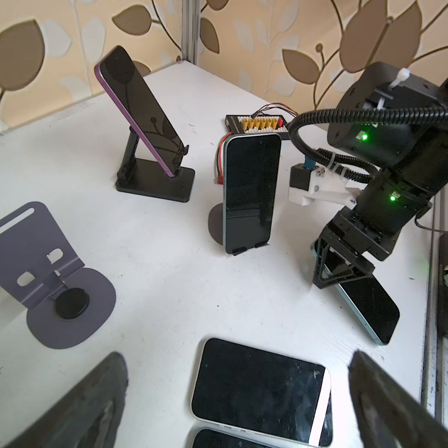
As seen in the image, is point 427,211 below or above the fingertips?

Above.

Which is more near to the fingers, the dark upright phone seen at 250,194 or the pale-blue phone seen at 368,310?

dark upright phone

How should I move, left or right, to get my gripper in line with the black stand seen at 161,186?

left

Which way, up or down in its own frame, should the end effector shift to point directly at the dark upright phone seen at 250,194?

down

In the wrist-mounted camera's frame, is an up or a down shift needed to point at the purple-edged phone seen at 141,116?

up

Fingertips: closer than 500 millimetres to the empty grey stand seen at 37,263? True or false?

True.

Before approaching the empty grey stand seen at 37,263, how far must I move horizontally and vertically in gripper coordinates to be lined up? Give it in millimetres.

left by 184 and down by 46

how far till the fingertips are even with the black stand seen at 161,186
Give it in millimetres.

324

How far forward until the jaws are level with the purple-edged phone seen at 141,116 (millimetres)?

273

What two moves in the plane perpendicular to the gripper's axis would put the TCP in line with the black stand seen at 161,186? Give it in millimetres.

left by 121 and down by 42

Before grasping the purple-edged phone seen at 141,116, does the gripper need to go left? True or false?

True.

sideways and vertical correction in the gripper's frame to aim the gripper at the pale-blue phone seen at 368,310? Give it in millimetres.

right by 168 and down by 150

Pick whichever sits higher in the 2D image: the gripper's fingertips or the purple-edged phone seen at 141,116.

The purple-edged phone seen at 141,116.

